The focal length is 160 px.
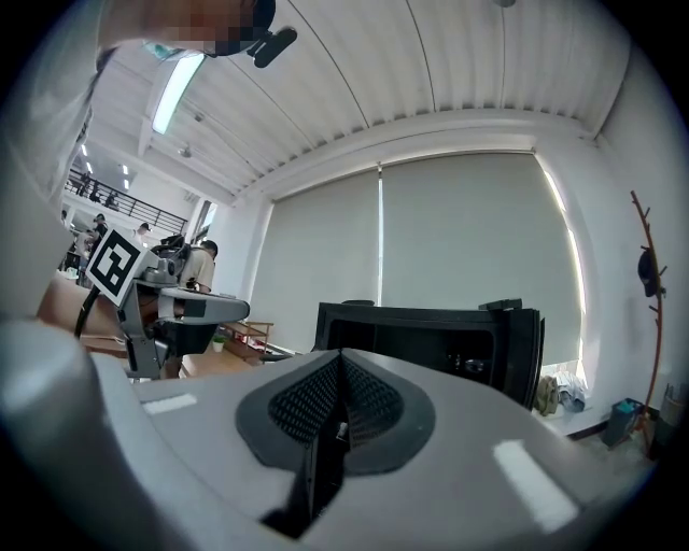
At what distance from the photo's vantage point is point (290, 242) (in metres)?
1.98

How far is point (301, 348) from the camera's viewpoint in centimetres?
157.7

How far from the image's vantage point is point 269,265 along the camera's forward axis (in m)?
2.07

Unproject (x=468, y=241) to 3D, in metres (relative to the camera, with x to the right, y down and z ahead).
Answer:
(0.985, -0.225, 1.073)

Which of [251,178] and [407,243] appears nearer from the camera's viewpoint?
[407,243]

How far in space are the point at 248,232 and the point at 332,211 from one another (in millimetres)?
1287

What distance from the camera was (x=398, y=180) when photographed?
1.46m

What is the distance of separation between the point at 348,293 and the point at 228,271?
188.4cm

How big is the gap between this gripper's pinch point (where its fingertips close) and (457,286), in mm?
1288

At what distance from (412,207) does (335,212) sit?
0.82 metres

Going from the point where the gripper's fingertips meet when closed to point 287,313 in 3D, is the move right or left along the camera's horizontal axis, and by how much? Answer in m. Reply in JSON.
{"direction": "left", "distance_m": 0.596}

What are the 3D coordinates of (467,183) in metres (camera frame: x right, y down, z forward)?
(1.113, -0.772, 1.134)

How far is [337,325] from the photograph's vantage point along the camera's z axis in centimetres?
36.4

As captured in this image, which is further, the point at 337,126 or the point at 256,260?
the point at 256,260

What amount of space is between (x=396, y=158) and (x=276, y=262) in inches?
72.96

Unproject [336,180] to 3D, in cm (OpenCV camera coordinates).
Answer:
(-6.8, -110.5, 184.8)

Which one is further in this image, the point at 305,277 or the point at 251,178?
the point at 251,178

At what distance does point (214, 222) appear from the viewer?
9.685 feet

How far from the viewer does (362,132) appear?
144.9 centimetres

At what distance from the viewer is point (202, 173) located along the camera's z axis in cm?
197.6

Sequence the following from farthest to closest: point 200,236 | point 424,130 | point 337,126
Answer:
point 200,236, point 337,126, point 424,130

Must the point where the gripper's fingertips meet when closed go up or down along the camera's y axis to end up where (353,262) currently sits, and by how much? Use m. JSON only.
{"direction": "up", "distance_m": 0.134}

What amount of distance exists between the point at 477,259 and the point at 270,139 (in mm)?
2473

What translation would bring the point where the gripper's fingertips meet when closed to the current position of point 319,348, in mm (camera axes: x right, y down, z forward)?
(-44, 120, 235)

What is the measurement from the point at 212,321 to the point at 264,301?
2.06 metres

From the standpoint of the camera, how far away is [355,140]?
147.6 centimetres

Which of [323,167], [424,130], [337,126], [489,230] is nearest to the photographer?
[489,230]
